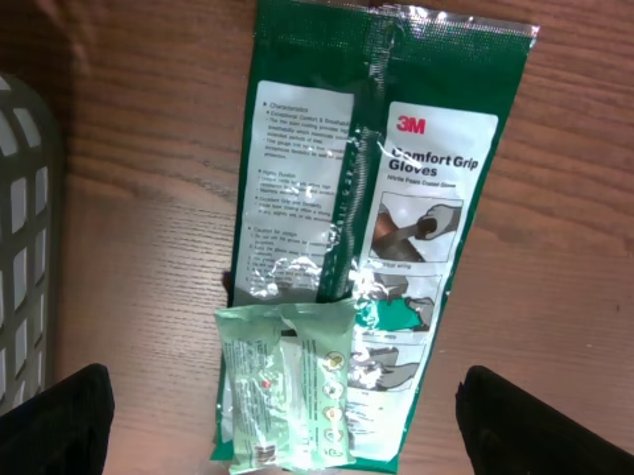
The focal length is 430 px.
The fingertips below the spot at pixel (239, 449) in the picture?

no

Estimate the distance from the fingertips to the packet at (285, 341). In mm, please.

156 mm

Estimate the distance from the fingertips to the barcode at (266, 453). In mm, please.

210 mm

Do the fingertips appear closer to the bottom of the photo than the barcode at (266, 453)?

no

